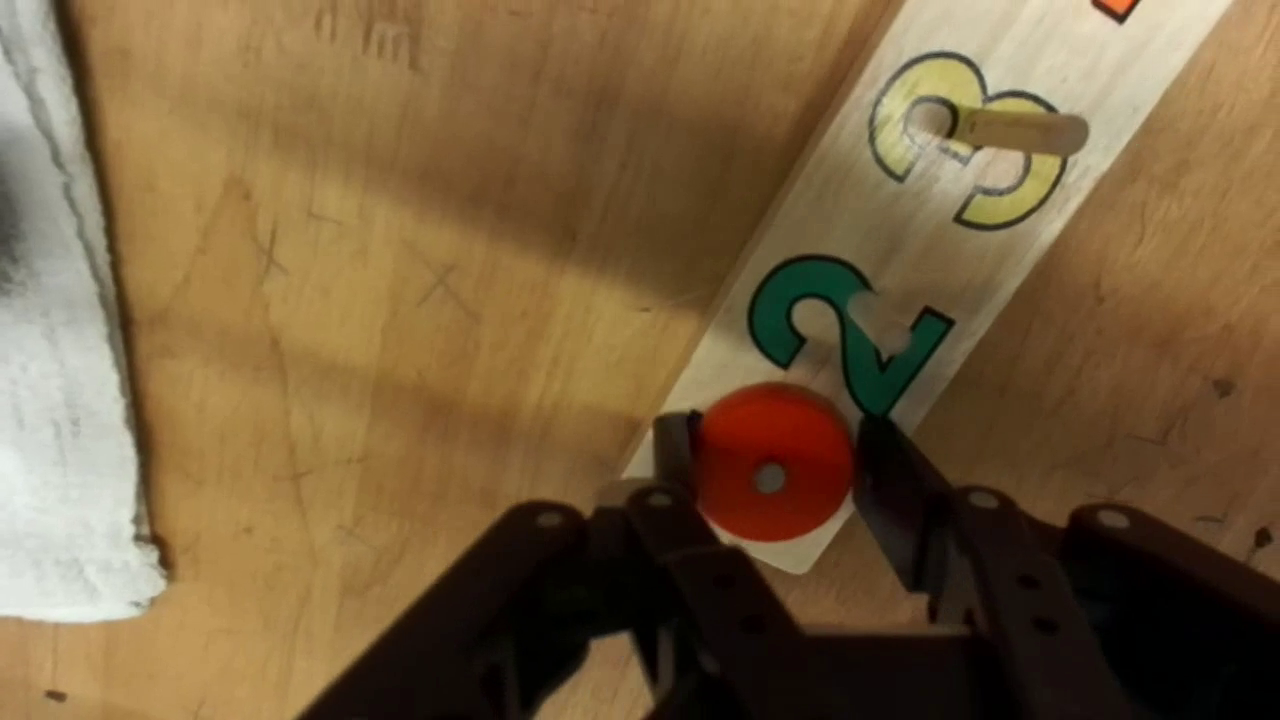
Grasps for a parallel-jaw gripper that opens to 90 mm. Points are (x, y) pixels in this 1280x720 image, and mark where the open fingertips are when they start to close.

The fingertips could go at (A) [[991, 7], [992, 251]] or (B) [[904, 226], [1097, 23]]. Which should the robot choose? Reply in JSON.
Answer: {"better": "A", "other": "slips"}

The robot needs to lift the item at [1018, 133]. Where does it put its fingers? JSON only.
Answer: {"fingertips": [[993, 203], [1028, 51]]}

